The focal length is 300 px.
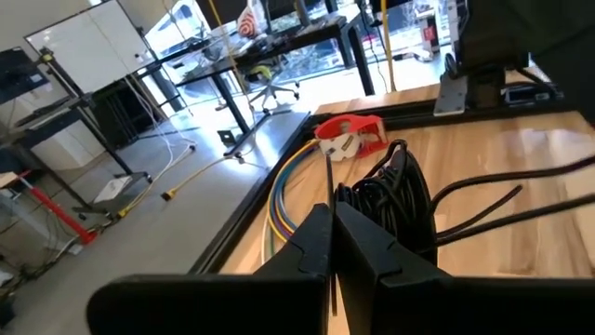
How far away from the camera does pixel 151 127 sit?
458.6 centimetres

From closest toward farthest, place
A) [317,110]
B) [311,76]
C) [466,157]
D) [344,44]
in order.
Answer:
[466,157]
[317,110]
[344,44]
[311,76]

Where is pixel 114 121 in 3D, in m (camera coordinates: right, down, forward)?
(-2.544, -0.670, 4.092)

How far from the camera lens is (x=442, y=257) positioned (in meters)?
0.344

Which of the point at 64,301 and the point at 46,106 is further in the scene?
the point at 46,106

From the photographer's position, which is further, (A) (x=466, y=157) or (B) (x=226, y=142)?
(B) (x=226, y=142)

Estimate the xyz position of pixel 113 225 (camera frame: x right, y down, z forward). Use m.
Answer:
(-1.702, 0.505, 2.724)

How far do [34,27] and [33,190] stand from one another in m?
2.277

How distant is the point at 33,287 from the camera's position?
2375 mm

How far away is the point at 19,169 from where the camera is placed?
2.599 m

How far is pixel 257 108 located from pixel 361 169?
3.170 m

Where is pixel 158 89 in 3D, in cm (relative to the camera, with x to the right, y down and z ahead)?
(-213.6, -121.3, 450.6)

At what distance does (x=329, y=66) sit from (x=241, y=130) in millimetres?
1311

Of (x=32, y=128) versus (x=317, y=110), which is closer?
(x=317, y=110)

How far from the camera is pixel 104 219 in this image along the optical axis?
111.64 inches

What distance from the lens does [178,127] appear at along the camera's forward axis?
4367 millimetres

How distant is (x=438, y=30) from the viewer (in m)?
2.782

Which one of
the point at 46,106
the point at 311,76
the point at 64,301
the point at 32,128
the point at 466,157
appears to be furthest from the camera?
the point at 311,76

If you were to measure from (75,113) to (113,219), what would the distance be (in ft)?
3.351

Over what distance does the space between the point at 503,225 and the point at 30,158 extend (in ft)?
11.102

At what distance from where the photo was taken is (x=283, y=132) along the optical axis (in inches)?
115.68

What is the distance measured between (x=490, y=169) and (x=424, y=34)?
2928mm

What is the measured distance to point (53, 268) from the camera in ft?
8.230
